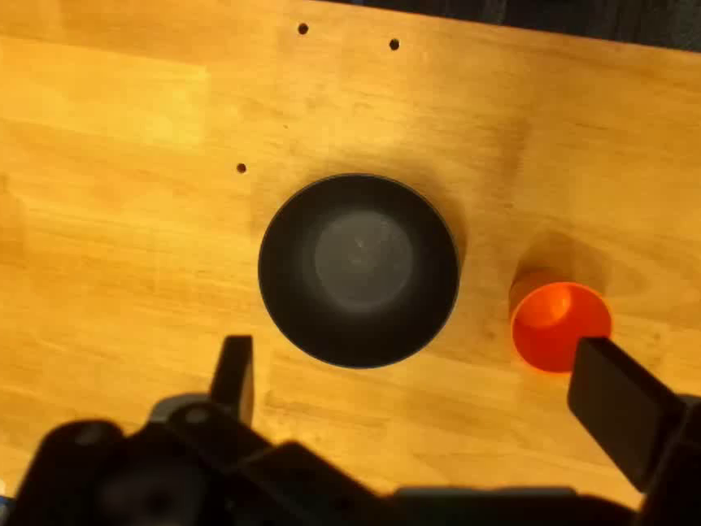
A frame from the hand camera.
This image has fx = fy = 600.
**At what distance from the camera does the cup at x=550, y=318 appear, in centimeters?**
about 55.0 centimeters

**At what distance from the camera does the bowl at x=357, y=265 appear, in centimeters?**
about 57.2 centimeters

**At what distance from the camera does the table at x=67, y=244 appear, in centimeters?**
about 63.0 centimeters

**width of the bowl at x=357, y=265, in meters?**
about 0.173 meters

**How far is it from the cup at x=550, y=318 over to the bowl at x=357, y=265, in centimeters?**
about 18.4 centimeters

